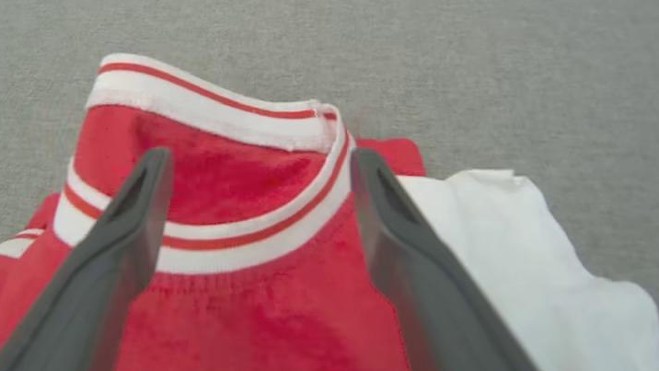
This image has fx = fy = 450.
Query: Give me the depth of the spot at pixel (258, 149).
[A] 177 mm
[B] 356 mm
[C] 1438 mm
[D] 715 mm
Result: A
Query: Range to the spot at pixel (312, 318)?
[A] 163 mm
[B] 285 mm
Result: A
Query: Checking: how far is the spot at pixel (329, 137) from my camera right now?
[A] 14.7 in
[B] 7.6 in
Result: B
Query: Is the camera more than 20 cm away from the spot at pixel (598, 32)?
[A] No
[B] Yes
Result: B
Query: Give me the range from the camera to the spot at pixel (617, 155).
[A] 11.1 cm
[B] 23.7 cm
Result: B
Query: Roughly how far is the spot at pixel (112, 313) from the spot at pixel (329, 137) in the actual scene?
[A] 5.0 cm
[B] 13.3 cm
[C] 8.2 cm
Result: B
